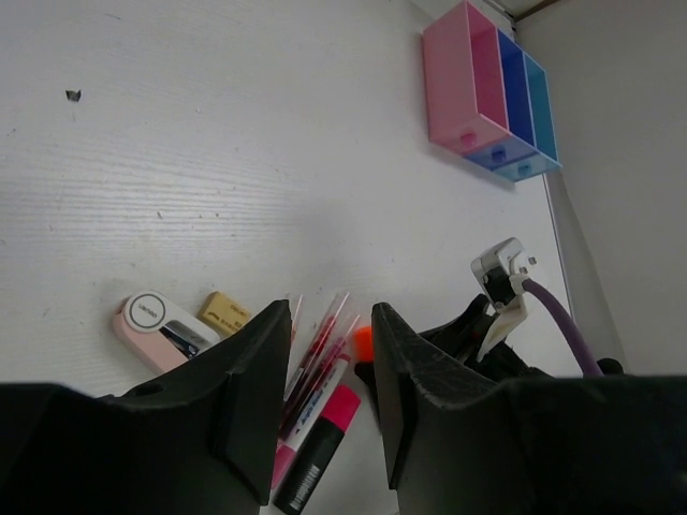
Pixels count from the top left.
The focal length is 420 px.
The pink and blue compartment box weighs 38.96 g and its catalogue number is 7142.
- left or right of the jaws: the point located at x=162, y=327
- Left
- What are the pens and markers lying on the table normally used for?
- They are normally used for writing or drawing.
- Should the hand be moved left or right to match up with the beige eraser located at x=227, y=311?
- Left
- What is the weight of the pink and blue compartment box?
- 38.96 g
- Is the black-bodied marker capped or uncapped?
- Capped
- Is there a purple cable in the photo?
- Yes, a purple cable is visible on the right side.
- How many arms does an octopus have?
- Eight
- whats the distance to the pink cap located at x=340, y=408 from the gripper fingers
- 0.226 m
